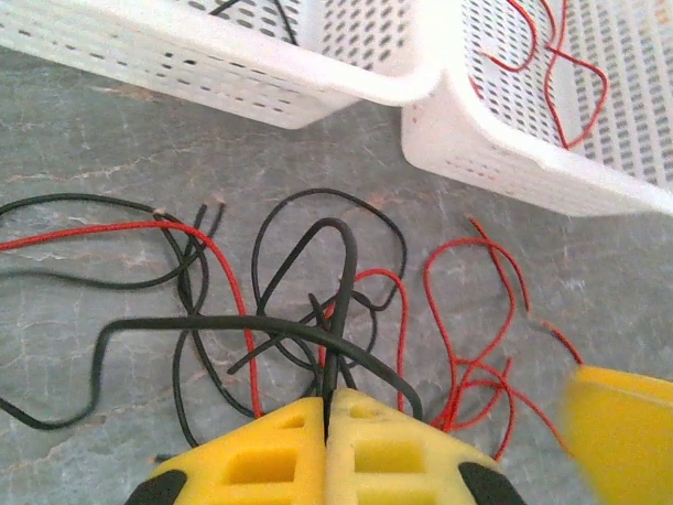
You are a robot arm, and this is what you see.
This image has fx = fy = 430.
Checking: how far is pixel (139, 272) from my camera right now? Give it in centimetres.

Around 22.7 cm

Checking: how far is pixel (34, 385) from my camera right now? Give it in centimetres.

Around 19.5 cm

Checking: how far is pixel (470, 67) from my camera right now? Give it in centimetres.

Around 38.2 cm

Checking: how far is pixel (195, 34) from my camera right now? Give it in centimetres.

Around 15.9 cm

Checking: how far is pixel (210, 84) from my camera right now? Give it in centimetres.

Around 22.4 cm

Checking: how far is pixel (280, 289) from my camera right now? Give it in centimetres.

Around 26.0 cm

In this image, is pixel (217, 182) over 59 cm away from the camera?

Nope

